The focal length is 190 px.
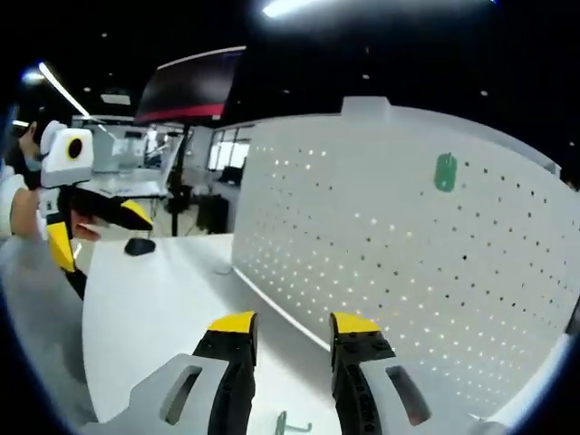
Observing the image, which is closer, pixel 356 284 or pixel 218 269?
pixel 356 284

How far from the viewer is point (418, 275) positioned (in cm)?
19.0

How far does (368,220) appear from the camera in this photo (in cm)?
23.8

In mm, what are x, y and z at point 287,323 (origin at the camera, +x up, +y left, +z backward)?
(-187, 11, -333)

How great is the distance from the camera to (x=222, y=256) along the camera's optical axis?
0.529 m

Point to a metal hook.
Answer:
(280, 426)

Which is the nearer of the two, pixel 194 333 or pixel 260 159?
pixel 194 333

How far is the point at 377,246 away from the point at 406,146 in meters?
0.134

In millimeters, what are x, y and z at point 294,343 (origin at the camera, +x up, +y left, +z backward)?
(-204, -3, -284)

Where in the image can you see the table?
(154, 299)

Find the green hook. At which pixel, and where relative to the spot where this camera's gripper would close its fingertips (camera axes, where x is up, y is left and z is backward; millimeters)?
[445, 172], offset (115, -163, -36)

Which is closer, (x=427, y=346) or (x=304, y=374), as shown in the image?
(x=427, y=346)

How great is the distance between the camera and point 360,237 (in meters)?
0.246

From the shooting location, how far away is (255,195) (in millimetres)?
403

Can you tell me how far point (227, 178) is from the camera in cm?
275.9

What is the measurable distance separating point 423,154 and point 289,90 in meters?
3.505

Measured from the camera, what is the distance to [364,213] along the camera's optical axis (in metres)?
0.241

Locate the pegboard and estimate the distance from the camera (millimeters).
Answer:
[408,263], 200 millimeters

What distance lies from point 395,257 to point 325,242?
0.107 metres

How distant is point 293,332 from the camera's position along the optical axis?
0.311m

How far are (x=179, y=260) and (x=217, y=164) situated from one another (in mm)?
5235
